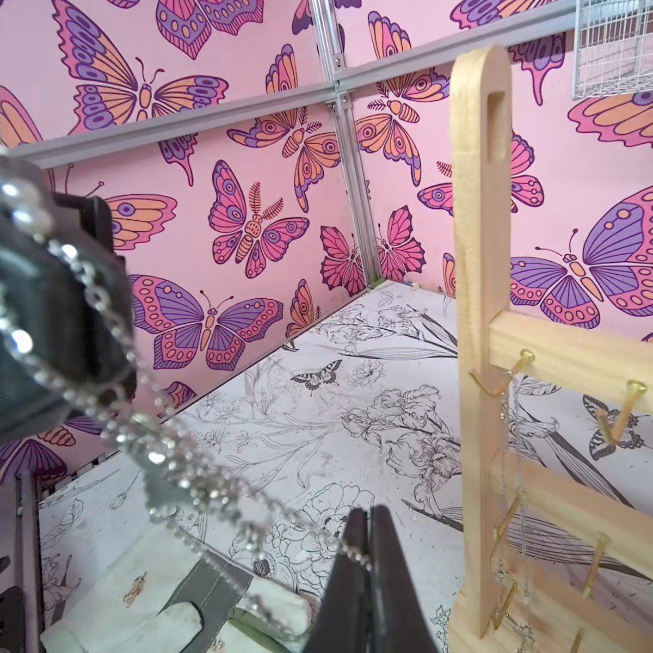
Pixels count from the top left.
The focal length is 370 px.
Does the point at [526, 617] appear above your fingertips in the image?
no
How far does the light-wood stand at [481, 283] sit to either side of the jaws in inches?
right 1.9
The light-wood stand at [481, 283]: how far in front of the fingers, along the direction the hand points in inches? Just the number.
3.3
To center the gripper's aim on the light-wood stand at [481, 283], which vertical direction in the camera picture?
up
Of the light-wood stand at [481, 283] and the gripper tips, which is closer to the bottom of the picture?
the gripper tips
